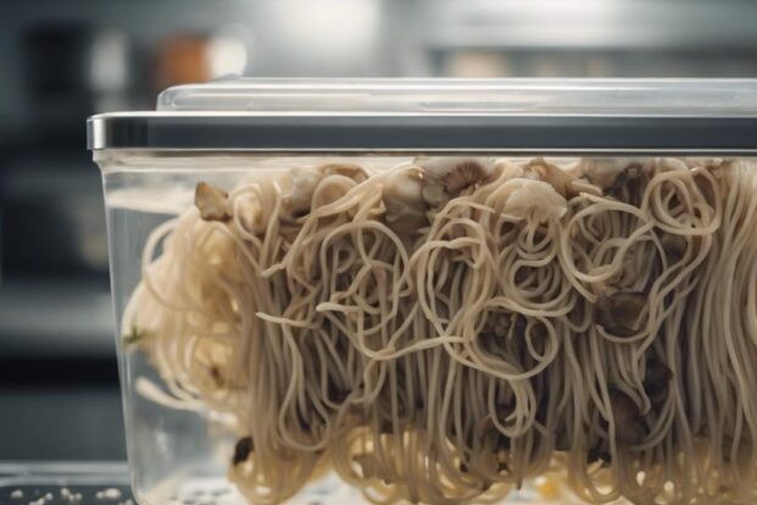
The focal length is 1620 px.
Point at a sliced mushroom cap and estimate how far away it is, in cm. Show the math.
Location: (455, 171)
Opposite edges: (413, 162), (493, 172)
Span in the image = √((493 − 413)² + (172 − 162)²) = 81 px
Physical span ≈ 2.3 cm
Distance = focal length × physical span ÷ span in the image = 1620 × 2.3 ÷ 81 = 46.0 cm
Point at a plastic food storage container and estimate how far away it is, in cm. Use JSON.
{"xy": [496, 293], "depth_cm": 47.6}
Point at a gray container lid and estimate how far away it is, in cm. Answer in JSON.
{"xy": [502, 121], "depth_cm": 46.7}
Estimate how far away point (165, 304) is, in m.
0.494
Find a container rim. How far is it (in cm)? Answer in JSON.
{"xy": [501, 136], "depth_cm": 46.7}
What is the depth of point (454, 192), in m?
0.472
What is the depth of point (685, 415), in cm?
48.7
